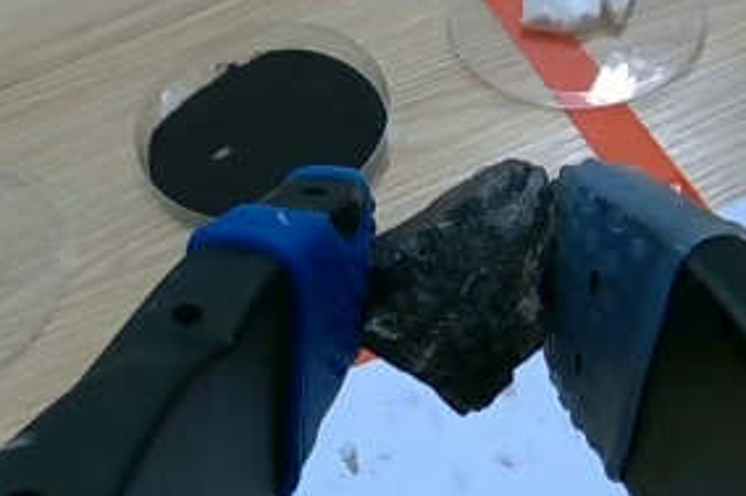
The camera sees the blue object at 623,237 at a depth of 121 mm.
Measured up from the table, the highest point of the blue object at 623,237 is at 180 mm.
